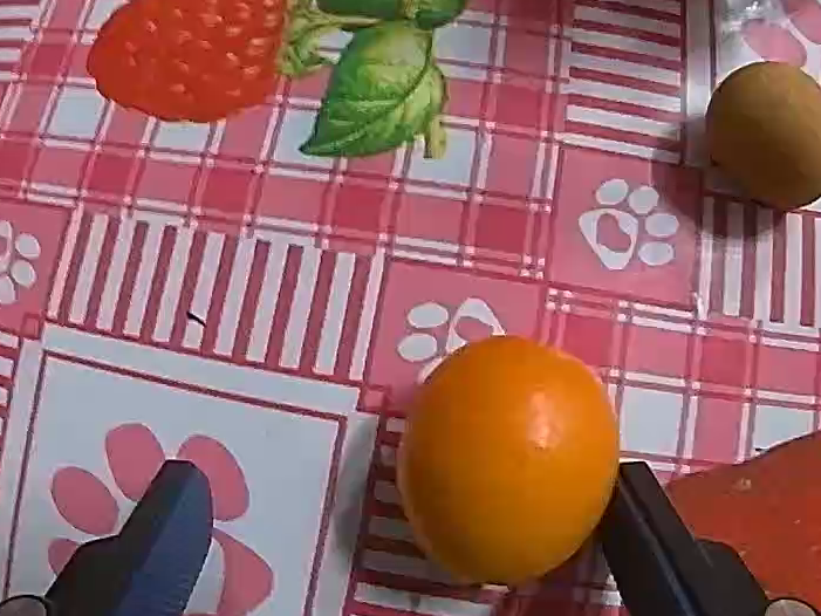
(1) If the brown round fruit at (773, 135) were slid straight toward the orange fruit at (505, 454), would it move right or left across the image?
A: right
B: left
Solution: B: left
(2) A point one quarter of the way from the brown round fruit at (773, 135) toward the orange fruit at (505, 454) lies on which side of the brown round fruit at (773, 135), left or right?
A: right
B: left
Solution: B: left
